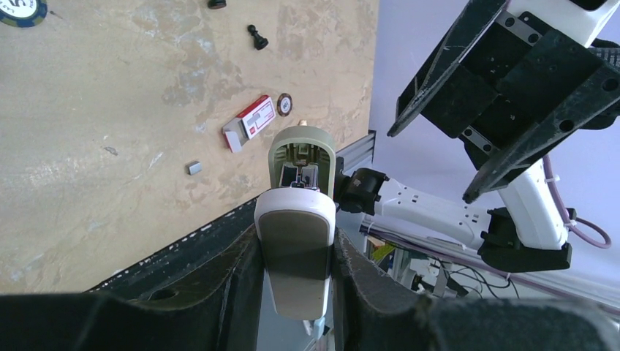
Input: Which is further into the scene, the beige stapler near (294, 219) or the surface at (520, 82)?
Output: The surface at (520, 82)
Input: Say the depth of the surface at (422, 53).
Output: Approx. 0.769 m
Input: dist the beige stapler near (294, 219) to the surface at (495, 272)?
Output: Approx. 0.900 m
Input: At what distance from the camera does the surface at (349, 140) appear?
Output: Approx. 0.801 m
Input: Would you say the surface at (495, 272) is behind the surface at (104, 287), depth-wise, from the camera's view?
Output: Yes
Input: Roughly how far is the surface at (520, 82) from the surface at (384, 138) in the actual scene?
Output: Approx. 0.682 m
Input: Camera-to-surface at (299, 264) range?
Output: Approx. 0.129 m
